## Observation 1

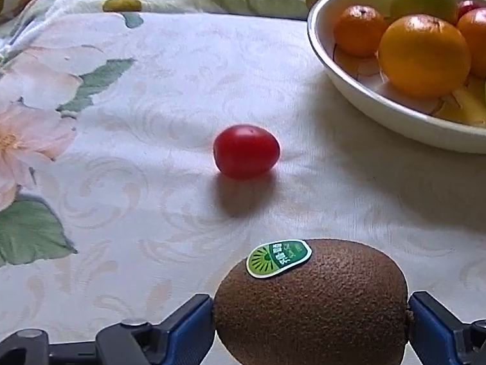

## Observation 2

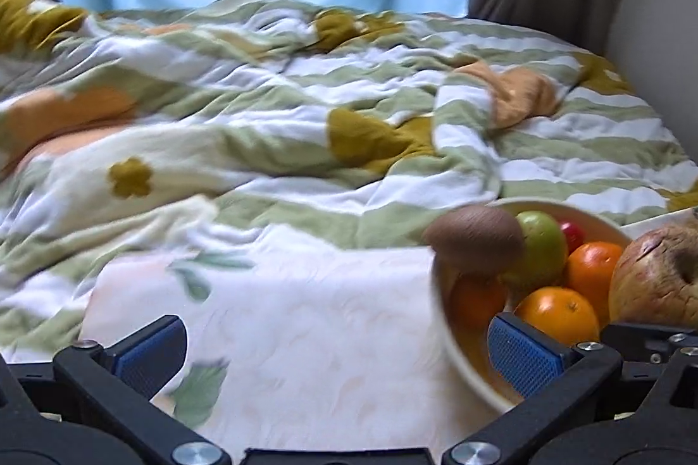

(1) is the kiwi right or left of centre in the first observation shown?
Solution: right
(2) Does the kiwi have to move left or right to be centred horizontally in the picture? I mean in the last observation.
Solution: left
